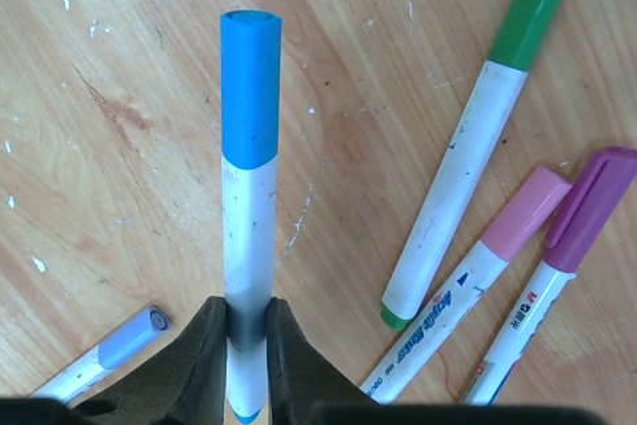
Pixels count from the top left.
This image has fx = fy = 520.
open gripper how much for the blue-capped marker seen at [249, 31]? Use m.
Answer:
0.012
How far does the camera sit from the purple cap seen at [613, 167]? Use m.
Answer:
0.152
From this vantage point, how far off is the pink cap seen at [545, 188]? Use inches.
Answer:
6.2
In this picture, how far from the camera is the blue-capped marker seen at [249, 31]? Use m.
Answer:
0.095
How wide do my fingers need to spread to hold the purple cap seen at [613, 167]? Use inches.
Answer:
0.5
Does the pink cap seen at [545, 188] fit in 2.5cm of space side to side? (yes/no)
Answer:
Yes.
